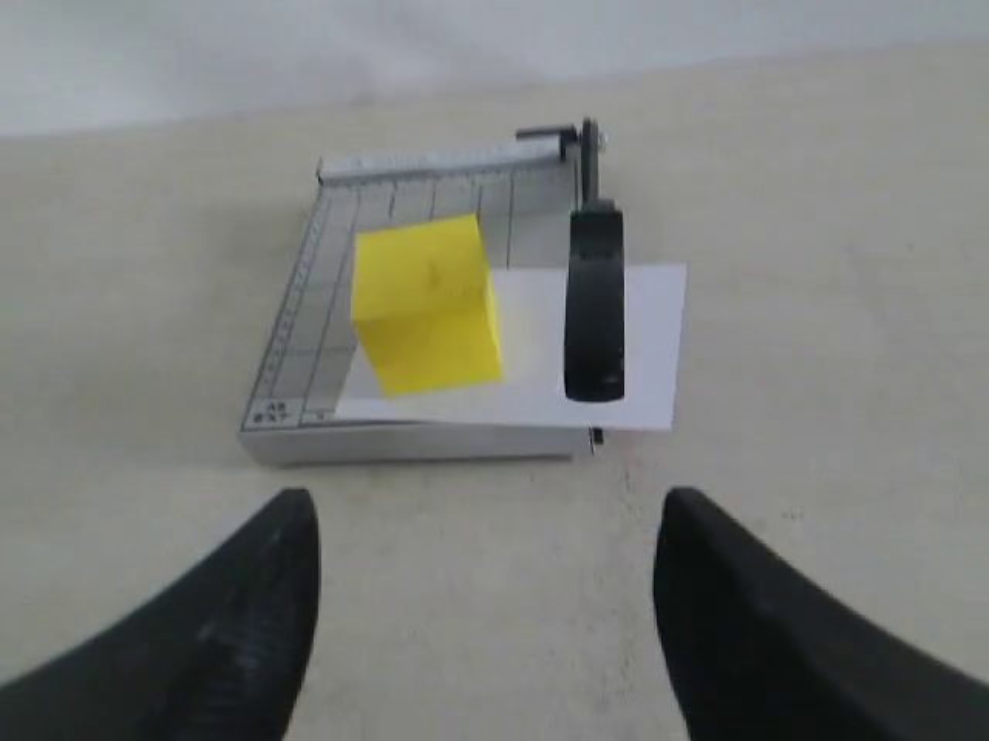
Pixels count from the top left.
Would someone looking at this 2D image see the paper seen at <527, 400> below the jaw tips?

nope

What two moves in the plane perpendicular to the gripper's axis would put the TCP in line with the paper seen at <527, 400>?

2.0 cm to the right, then 8.3 cm down

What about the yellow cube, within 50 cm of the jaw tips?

yep

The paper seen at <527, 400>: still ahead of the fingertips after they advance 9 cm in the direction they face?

yep

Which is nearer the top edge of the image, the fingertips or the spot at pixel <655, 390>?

the spot at pixel <655, 390>

